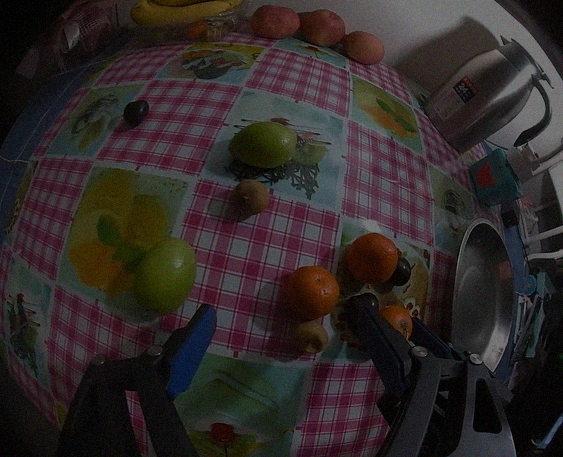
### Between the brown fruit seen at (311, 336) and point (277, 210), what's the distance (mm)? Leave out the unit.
97

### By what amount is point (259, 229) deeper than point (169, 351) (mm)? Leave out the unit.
96

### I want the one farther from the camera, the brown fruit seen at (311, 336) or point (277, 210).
point (277, 210)

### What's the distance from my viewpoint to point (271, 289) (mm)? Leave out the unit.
156

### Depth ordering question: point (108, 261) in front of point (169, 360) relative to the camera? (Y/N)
N

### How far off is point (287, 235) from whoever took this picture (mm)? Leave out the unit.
166

